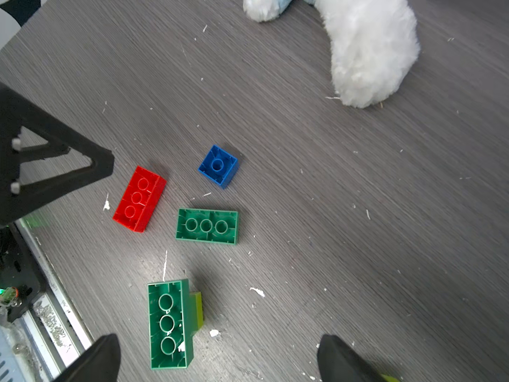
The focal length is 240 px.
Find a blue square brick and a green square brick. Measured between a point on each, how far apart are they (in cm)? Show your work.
Blue square brick: at (218, 167), depth ≈ 25.6 cm
Green square brick: at (204, 225), depth ≈ 24.5 cm
Gap across the image ≈ 6.0 cm
Depth gap = 25.6 − 24.5 = 1.1 cm
Distance = √(gap across the image² + depth gap²) = √(6.0² + 1.1²) = 6.1 cm
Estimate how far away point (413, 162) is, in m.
0.23
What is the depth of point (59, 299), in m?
0.28
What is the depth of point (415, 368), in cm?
20.7
